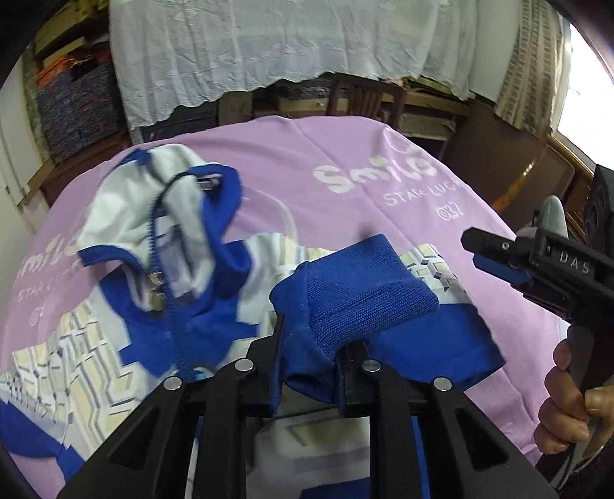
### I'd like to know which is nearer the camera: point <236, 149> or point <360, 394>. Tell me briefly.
Point <360, 394>.

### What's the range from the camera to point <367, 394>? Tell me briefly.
2.4 in, roughly.

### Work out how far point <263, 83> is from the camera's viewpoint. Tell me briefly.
31.0 in or so.

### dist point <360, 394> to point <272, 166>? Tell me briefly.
My estimate is 8.7 in.

